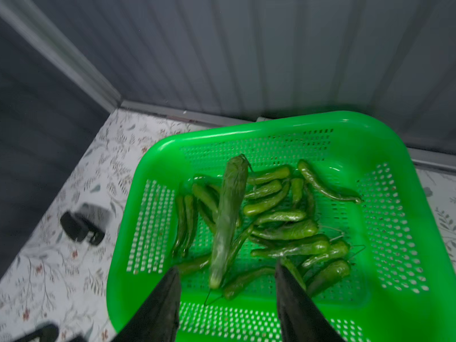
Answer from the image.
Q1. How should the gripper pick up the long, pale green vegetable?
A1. Grip it gently around the middle so that it isn't crushed or snapped.

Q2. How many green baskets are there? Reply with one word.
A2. One

Q3. How far forward until the jaws are level with the basket at pixel <261, 125> (centimeters)? No need to be exact. Just the number.
A3. 22

Q4. Please report the left/right offset of the basket at pixel <261, 125> from the gripper. Give it in centimeters. No need to be exact.
A4. right by 5

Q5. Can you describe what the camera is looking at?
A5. A bright green plastic basket with holes in its sides sits on a speckled light surface, holding a number of green vegetables that look like peppers, plus a longer, paler one. Grey panels stand behind it, and a small black object lies to the left. Dark gripper fingers reach in from the bottom edge.

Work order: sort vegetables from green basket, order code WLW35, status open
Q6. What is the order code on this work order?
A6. WLW35

